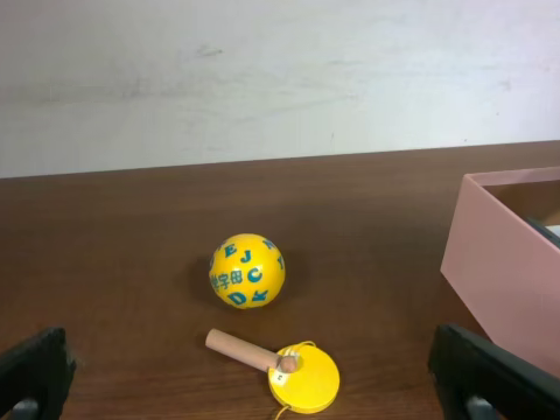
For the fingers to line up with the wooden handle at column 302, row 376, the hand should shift 3.5 centimetres right.
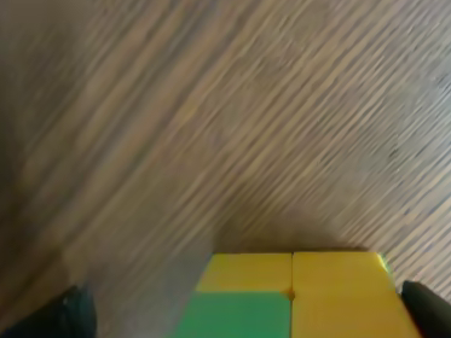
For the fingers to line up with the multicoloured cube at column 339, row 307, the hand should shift 2.2 centimetres right.
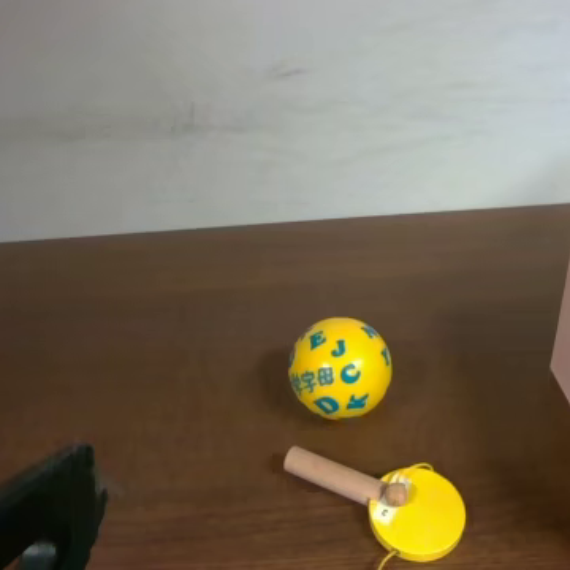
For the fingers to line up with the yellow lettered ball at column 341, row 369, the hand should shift 0.6 centimetres left.
